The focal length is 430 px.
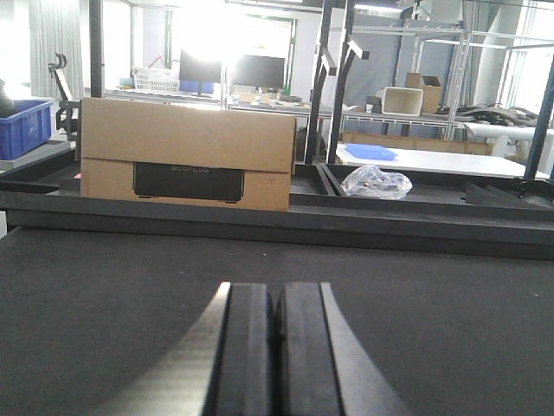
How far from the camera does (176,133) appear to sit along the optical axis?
3.165 feet

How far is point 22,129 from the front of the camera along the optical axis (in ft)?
5.641

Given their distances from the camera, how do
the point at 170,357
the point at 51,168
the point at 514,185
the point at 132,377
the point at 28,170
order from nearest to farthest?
1. the point at 170,357
2. the point at 132,377
3. the point at 28,170
4. the point at 51,168
5. the point at 514,185

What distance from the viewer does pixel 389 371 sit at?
61.1 cm

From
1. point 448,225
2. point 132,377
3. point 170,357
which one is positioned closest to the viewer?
point 170,357

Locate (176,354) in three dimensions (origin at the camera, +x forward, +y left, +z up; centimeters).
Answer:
(8.8, 1.9, -3.3)

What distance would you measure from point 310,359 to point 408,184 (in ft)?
5.869

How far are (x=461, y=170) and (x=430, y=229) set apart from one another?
1385mm

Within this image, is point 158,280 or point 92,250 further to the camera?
point 92,250

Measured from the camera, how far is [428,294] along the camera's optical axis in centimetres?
83.7

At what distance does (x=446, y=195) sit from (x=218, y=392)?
2.074 m

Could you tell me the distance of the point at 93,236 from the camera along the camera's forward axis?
0.974 m

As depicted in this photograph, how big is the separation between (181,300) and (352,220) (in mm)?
451

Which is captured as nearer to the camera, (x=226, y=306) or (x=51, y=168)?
(x=226, y=306)

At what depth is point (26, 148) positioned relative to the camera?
1.776 m

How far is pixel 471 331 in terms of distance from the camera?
2.386 feet

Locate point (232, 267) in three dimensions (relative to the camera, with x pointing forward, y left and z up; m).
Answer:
(0.873, 0.077, -0.154)

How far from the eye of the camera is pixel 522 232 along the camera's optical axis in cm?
103.1

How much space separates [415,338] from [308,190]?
110.1 cm

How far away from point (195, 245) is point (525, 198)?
1.688 meters

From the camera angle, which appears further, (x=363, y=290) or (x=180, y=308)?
(x=363, y=290)

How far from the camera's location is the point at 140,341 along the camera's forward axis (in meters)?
0.628

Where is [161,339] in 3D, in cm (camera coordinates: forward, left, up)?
(63.6, 16.0, -21.7)
